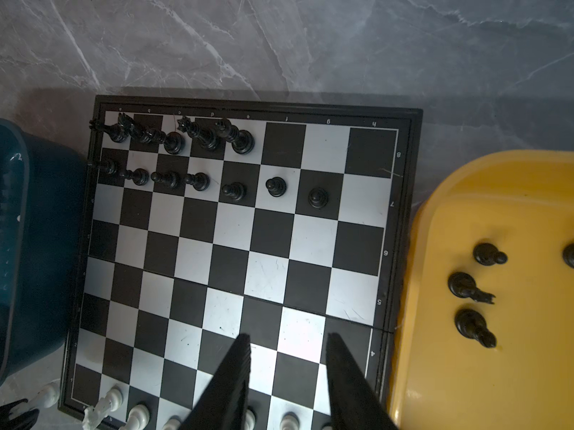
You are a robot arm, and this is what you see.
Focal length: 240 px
[request] I'm trying to figure out if pixel (126,411) or pixel (382,263) is closer to the camera. Which? Tell me briefly.
[reply] That would be pixel (382,263).
[request] Give an estimate of the distance between pixel (232,355) and pixel (428,282). No need to be exact. Tell me briefly.
[reply] 7 inches or so.
[request] What's the z-distance of pixel (232,355) from the camera? No need to be exact. Tell me briefly.
[reply] The camera is 3 inches from pixel (232,355).
[request] Please report the distance between the lens and pixel (411,20). No need to be exact. Tell me briefly.
[reply] Roughly 8 inches.
[request] Check whether the distance from the camera to pixel (428,282) is below 14 inches.
[reply] Yes.
[request] If I'm looking through this camera, how far away is pixel (372,360)? No need to be exact. Tell me briefly.
[reply] Maybe 7 inches.
[request] How much distance separates the camera from pixel (351,316)? No need to be exact. Tell me briefly.
[reply] I'd say 8 inches.
[request] How far is it from pixel (351,316) over to pixel (411,20)? No need to be exact. Tell me briefly.
[reply] Estimated: 9 inches.
